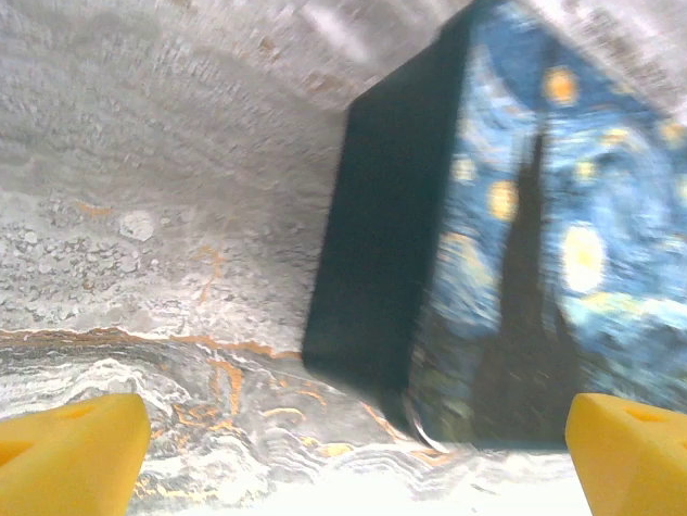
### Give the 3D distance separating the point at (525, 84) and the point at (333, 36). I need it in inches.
3.6 in

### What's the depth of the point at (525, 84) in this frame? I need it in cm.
12.5 cm

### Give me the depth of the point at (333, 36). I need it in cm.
18.1 cm

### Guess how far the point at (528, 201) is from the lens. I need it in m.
0.124 m

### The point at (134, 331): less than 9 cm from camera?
No

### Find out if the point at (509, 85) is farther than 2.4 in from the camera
Yes

